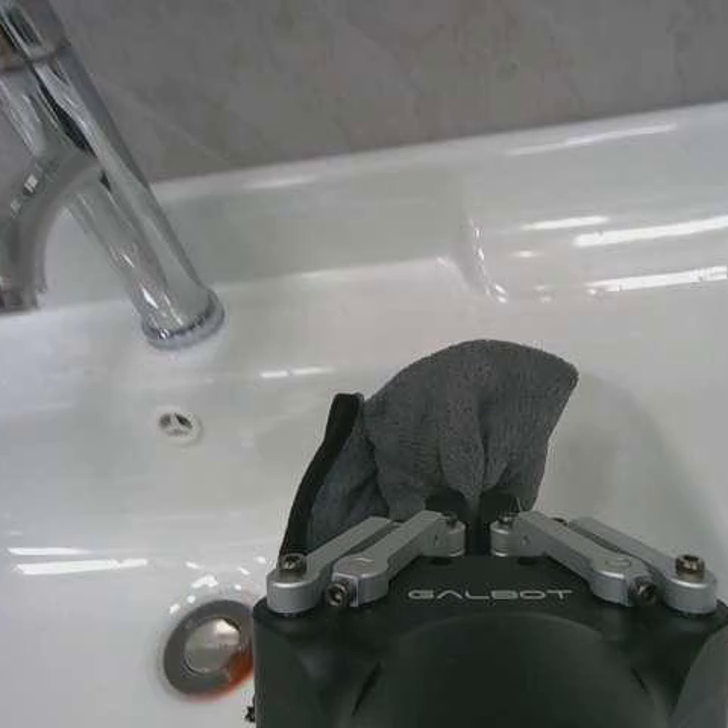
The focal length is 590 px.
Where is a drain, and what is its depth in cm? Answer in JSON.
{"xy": [207, 658], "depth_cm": 35.2}
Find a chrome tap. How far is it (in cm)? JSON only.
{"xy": [85, 173], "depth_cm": 27.1}
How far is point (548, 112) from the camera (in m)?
0.348
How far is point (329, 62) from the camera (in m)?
0.323
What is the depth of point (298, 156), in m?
0.358
